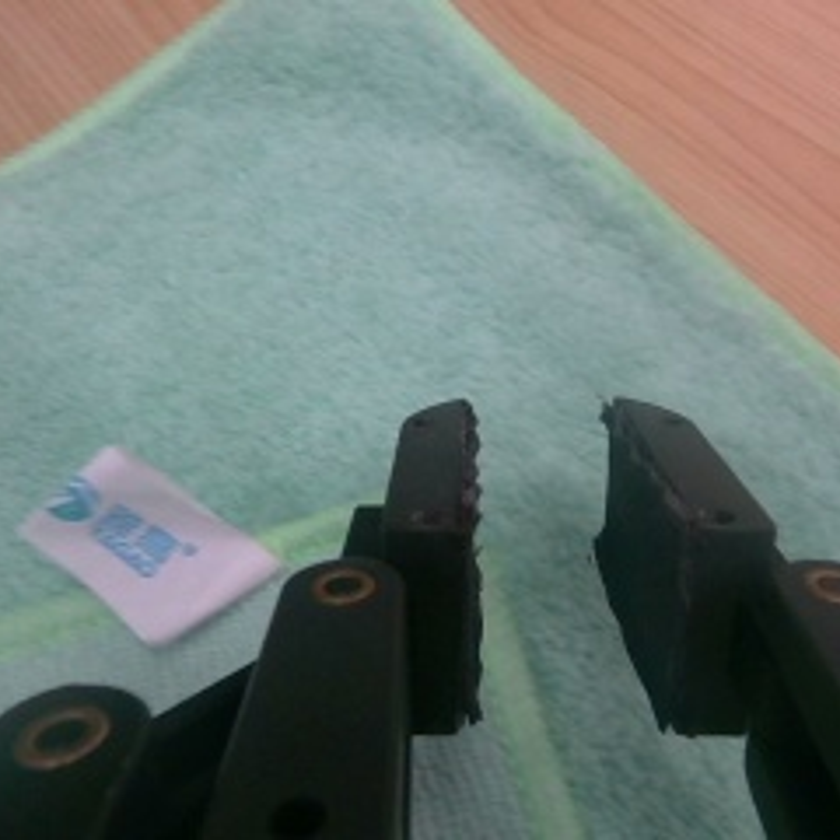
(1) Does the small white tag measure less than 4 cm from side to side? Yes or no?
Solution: yes
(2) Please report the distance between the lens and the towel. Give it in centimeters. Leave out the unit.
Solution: 15.8
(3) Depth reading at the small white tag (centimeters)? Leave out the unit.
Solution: 13.0
